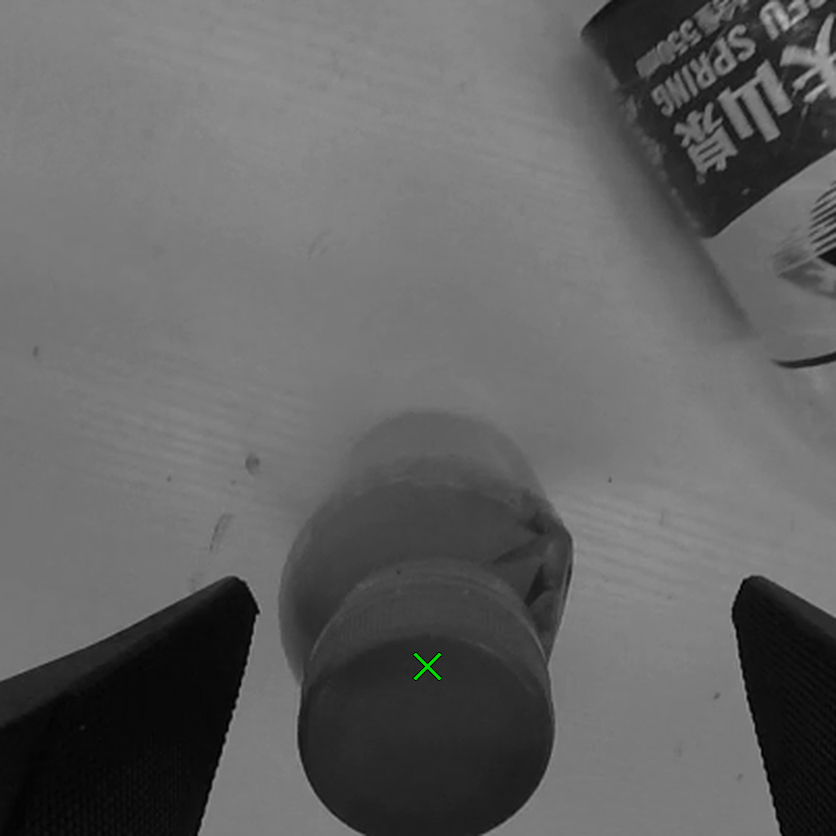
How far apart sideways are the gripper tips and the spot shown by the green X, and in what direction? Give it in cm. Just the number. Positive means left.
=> 0.6
